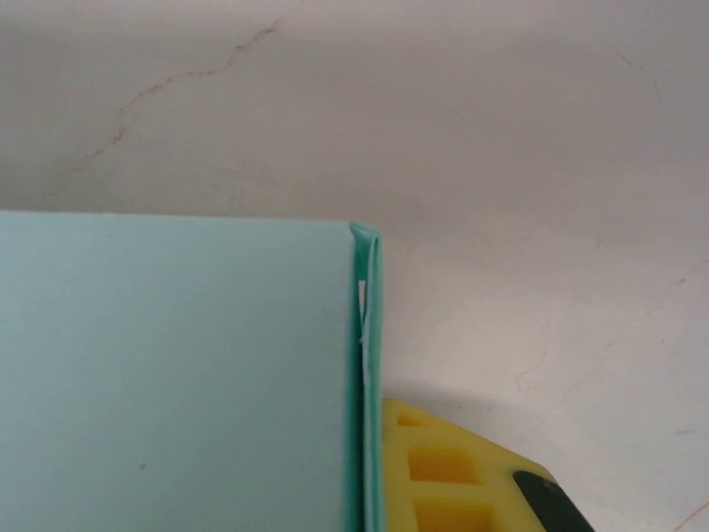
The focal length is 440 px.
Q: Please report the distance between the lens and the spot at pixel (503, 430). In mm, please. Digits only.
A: 171
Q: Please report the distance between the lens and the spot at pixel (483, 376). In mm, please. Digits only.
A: 168
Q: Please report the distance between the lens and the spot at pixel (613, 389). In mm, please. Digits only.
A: 172
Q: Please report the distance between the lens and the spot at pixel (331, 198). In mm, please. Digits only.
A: 157
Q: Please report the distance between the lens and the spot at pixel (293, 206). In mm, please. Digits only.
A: 157
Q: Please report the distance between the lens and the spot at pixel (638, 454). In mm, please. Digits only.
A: 176
